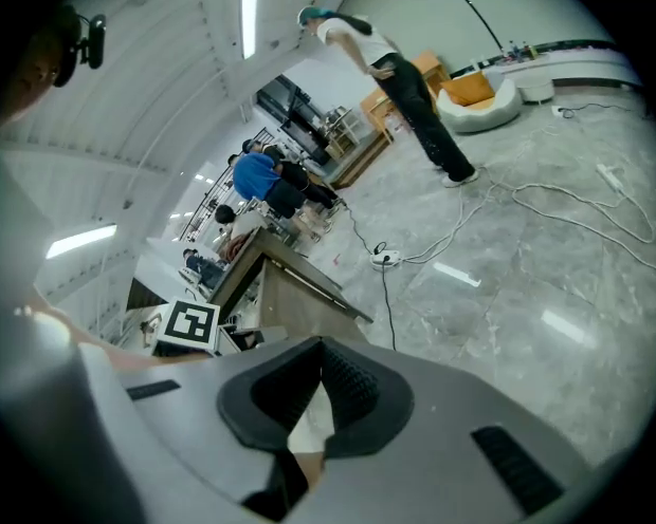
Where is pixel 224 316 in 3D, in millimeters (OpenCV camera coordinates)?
(-428, 230, 577)

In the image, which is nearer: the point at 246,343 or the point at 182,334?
the point at 182,334

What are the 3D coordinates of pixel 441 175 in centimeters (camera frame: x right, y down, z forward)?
(97.1, -72.5, 109.3)

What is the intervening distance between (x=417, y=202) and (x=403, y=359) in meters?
1.395

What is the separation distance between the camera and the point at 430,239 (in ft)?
2.939

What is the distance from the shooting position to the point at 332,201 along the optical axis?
239.6cm

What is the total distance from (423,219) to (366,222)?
62.0 centimetres

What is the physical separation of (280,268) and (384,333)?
62.4 cm

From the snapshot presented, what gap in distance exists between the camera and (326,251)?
1.825 meters

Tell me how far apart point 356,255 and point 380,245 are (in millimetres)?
247

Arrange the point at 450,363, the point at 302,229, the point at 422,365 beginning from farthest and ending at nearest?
the point at 302,229
the point at 450,363
the point at 422,365

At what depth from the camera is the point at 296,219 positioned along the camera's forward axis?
2071 millimetres

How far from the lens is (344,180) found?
281.7cm

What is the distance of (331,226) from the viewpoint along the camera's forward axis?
83.99 inches

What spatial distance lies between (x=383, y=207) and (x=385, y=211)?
0.094 metres

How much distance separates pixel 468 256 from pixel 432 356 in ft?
1.682

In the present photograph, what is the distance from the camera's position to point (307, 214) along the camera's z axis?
6.758 feet

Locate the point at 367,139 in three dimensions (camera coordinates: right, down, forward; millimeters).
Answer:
(890, -2684, 2946)

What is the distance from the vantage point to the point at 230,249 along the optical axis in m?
0.548

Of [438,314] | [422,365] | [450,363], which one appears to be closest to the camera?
[422,365]

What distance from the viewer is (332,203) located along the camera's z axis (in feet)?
7.804

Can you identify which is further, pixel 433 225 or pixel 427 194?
pixel 427 194

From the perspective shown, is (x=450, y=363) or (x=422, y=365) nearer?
(x=422, y=365)
